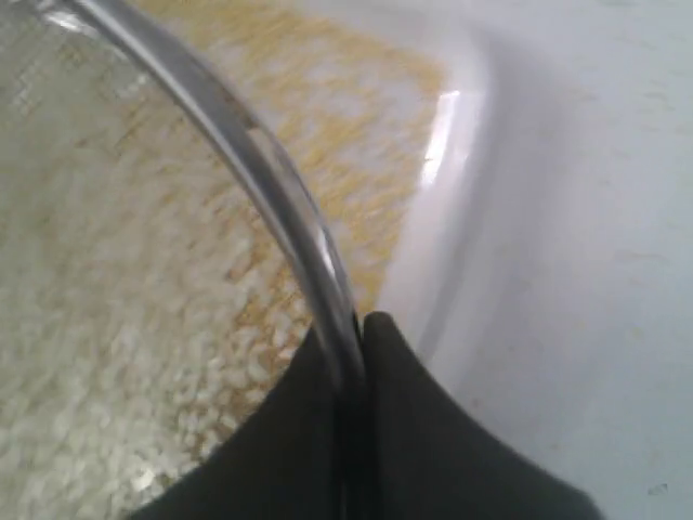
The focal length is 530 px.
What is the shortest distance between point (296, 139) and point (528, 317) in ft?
0.35

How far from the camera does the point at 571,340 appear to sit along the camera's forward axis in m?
0.20

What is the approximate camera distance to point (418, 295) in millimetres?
195

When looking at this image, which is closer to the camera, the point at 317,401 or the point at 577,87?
the point at 317,401

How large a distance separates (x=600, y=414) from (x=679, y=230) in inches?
2.81

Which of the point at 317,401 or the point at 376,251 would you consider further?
the point at 376,251

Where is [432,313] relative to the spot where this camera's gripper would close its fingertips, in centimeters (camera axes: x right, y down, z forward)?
(3.3, -0.3, 7.8)

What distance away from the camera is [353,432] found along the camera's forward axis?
0.09 metres

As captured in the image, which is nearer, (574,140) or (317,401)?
(317,401)

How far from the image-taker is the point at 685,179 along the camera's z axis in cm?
18.7

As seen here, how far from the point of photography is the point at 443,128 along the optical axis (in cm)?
18.6

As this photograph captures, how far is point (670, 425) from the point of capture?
19.4 cm

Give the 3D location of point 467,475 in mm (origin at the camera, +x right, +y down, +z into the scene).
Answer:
(15, 28, 64)

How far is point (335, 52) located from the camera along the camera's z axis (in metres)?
0.19

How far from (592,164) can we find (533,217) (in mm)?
27

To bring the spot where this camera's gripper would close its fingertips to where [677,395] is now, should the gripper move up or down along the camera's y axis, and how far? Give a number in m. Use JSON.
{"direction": "down", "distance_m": 0.025}

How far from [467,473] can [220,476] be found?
30 mm

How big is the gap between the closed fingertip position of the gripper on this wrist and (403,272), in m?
0.08

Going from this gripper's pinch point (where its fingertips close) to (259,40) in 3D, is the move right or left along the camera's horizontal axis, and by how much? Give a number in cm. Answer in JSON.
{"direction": "left", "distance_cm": 3.0}

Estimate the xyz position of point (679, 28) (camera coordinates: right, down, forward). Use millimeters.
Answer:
(114, -71, 184)

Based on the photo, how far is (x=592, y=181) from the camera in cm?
19.0

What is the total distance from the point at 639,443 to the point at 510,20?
0.16 metres

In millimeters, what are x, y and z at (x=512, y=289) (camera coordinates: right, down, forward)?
(61, 19, 196)

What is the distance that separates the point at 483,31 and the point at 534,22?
18mm

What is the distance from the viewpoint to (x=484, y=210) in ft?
0.64
